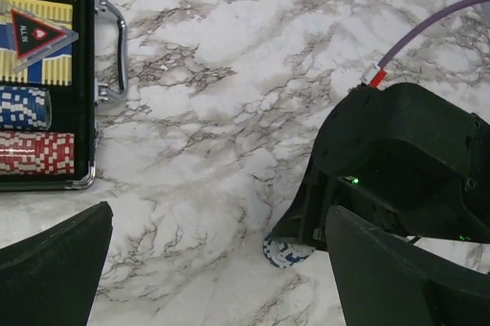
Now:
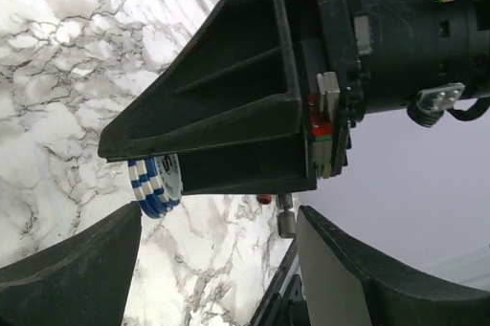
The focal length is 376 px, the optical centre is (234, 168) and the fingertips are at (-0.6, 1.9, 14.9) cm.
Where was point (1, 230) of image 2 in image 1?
[227, 220]
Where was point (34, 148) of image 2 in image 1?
[246, 176]
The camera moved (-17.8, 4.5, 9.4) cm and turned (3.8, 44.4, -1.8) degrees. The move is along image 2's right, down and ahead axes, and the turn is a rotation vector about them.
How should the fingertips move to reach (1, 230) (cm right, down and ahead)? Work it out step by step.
Same point in image 1: (227, 220)
Lens distortion: small
Corrected for the turn = (227, 220) rotated by (-3.8, -44.4, 1.8) degrees = (-155, 269)
Parallax in x = -155 - 1 = -156 px
Pixels from centre = -155 - 234 = -389 px
Depth = (focal length * move right - pixels from centre * move ahead) / parallax = (376 * (-17.8) - (-389) * 9.4) / (-156) = (-6692.8 - (-3656.6)) / (-156) = -3036.2 / (-156) = 19.5 cm
Right of the camera ~ -12.3 cm
Down from the camera ~ 3.3 cm
Offset = (right, down, depth) - fingertips = (-12.3, 3.3, 19.5) - (-0.6, 1.9, 14.9) = (-11.7, 1.4, 4.6) cm
Between the fingers? no
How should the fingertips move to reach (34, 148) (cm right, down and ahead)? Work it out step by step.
Same point in image 1: (246, 176)
Lens distortion: small
Corrected for the turn = (246, 176) rotated by (-3.8, -44.4, 1.8) degrees = (-113, 204)
Parallax in x = -113 - 34 = -147 px
Pixels from centre = -113 - 234 = -347 px
Depth = (focal length * move right - pixels from centre * move ahead) / parallax = (376 * (-17.8) - (-347) * 9.4) / (-147) = (-6692.8 - (-3261.8)) / (-147) = -3431 / (-147) = 23.3 cm
Right of the camera = (x - centre x) * depth / focal length = (34 - 234) * 23.3 / 376 = -12.4 cm
Down from the camera = (y - centre y) * depth / focal length = (148 - 168) * 23.3 / 376 = -1.2 cm
Offset = (right, down, depth) - fingertips = (-12.4, -1.2, 23.3) - (-0.6, 1.9, 14.9) = (-11.8, -3.1, 8.4) cm
Between the fingers? no
